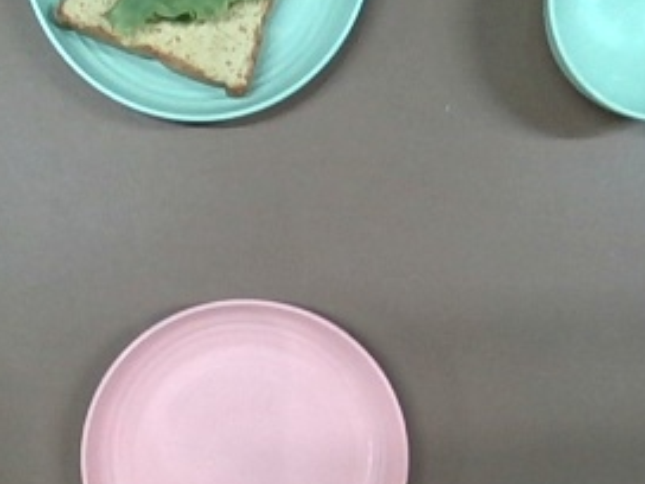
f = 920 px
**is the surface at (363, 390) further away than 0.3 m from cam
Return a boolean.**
True

